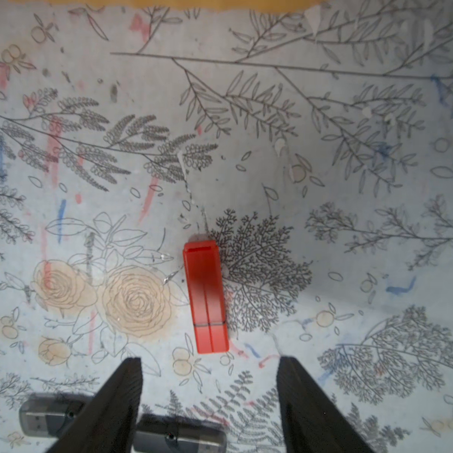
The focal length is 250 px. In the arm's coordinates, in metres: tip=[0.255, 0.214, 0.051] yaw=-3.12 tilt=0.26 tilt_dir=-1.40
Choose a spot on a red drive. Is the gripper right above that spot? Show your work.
Red drive: at (201, 257)
Going straight down, the gripper lands at: (213, 320)
Gap right in the image ≈ -0.006 m
Gap up in the image ≈ 0.031 m
Image right, in the arm's axes = (cos(yaw), sin(yaw)) = (cos(-3.12), sin(-3.12)) = (-1.000, -0.022)
Image up, in the arm's axes = (-sin(yaw), cos(yaw)) = (0.022, -1.000)
Move = gap right × image right + gap up × image up = -0.006 × (-1.000, -0.022) + 0.031 × (0.022, -1.000) = (0.007, -0.031) m
New position = tip + move = (0.255, 0.214) + (0.007, -0.031) = (0.262, 0.183) m
Distance to move = √(0.007² + (-0.031)²) = 0.032 m
Lined up (within 0.02 m)? 0.032 ≥ 0.02, so no
